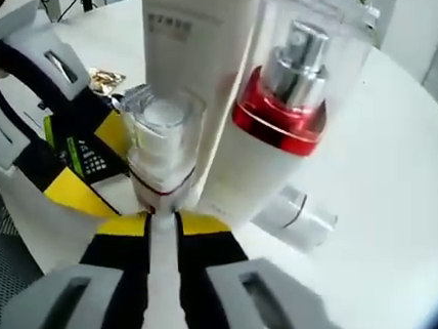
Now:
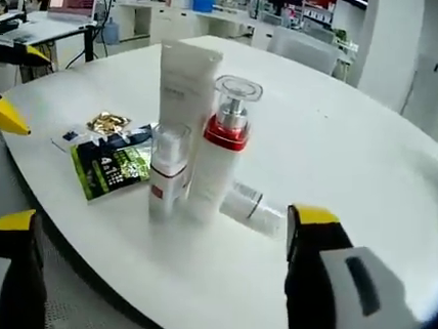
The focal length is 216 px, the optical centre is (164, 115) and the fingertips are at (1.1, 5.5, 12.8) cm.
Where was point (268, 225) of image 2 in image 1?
[309, 239]
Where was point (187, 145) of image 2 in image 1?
[197, 132]
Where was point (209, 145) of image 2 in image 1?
[241, 136]
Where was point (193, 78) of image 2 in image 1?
out of view
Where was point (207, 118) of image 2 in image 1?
[239, 76]
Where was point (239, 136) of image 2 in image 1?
[309, 126]
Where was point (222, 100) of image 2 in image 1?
[280, 37]
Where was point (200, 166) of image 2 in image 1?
[220, 170]
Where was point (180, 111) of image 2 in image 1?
[183, 61]
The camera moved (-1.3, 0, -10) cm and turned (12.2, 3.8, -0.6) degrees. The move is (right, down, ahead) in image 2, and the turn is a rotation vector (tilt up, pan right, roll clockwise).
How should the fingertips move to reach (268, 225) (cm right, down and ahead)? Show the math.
In image 1: (309, 239)
Lens distortion: too large to triangulate
Depth ≈ 21.8 cm
Right of the camera ≈ 12.8 cm
Down from the camera ≈ 13.5 cm
Offset = (right, down, depth) - fingertips = (12.8, 13.5, 21.8) - (1.1, 5.5, 12.8) = (11.7, 8.0, 9.0) cm
Would closing now pinch that exact spot? no
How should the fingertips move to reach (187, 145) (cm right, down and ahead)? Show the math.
In image 1: (197, 132)
Lens distortion: small
Corrected for the turn = (197, 132) rotated by (-12.2, -3.8, 0.6) degrees = (183, 180)
Disparity in y = 180 - 145 = 35 px
Pixels from centre = 180 - 115 = 65 px
Depth = (focal length · move down - pixels from centre · move ahead) / disparity = (216 · 0 - 65 · (-10)) / 35 = (0 - (-650)) / 35 = 650 / 35 = 18.6 cm
Right of the camera = (x - centre x) · depth / focal length = (187 - 164) · 18.6 / 216 = 2.0 cm
Down from the camera = (y - centre y) · depth / focal length = (145 - 115) · 18.6 / 216 = 2.6 cm
Offset = (right, down, depth) - fingertips = (2.0, 2.6, 18.6) - (1.1, 5.5, 12.8) = (0.9, -2.9, 5.8) cm
Would closing now pinch that exact spot? no
